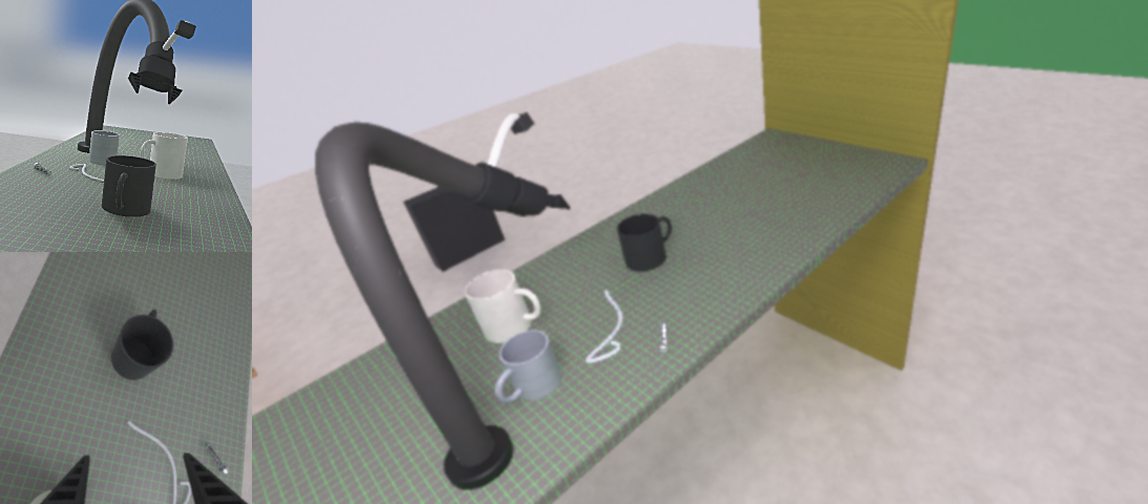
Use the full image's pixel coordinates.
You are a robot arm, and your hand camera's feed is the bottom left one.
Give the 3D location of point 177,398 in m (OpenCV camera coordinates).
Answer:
(0.108, 0.045, 0.362)

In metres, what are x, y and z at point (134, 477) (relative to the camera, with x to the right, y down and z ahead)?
(0.016, 0.179, 0.306)

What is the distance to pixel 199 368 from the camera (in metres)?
0.392

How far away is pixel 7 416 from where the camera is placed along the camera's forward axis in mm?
282

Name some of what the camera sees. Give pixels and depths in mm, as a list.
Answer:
- bolt (216, 459): 340 mm
- mug (142, 346): 366 mm

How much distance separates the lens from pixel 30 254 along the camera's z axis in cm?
121.5

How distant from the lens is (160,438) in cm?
33.4

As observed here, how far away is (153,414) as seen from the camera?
0.342 m

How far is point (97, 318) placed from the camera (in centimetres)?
36.1

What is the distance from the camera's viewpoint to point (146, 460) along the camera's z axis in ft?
1.043

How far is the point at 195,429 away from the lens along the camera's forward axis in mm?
356
